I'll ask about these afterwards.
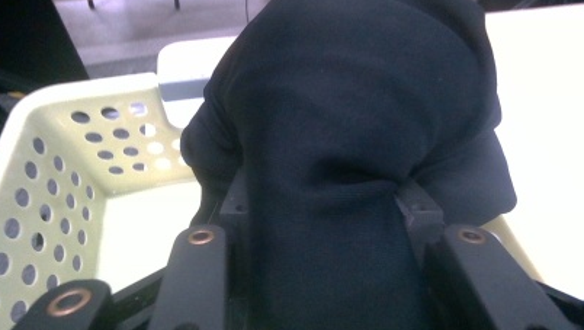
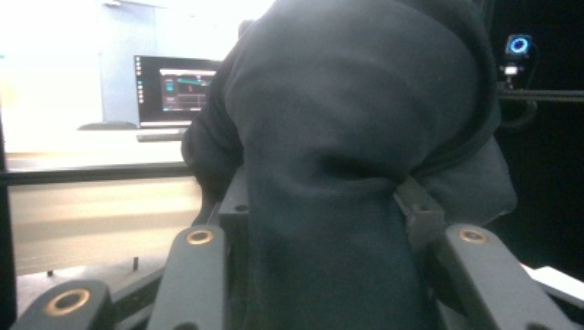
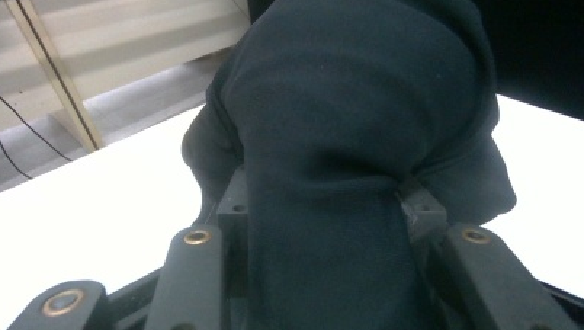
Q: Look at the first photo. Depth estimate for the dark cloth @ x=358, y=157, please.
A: 0.076 m
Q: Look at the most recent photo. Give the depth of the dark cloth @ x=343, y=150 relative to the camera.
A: 0.075 m
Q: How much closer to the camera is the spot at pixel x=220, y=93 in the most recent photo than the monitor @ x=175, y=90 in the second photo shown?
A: 1.458 m
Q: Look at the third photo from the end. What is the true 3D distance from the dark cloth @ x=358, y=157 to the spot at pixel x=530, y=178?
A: 0.239 m
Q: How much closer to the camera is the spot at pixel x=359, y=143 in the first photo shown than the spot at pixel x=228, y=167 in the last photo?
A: 0.042 m
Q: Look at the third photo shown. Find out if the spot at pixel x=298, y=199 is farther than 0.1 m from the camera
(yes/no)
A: no
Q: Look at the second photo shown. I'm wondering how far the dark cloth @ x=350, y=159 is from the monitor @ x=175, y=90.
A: 1.644 m
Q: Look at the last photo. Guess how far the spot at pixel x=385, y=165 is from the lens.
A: 0.079 m
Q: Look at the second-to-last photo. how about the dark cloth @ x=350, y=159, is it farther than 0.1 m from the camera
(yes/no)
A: no
